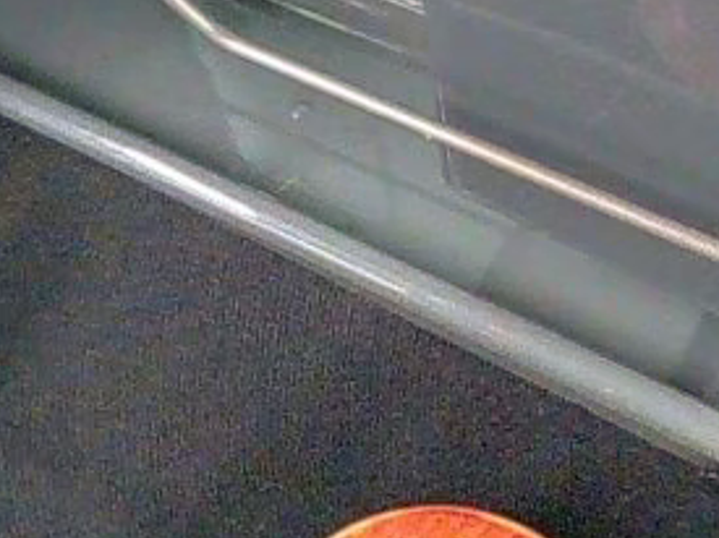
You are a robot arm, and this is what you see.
What's the distance to the surface at (283,366) from the camera position? Measure in meters. 0.215 m
I'd like the distance from the camera to the surface at (581,77). Measure in meters. 0.131 m
Let me know the depth of the surface at (487,105). Measure in meters. 0.150 m
Camera-to-surface at (500,171) range? Measure in meters. 0.169 m
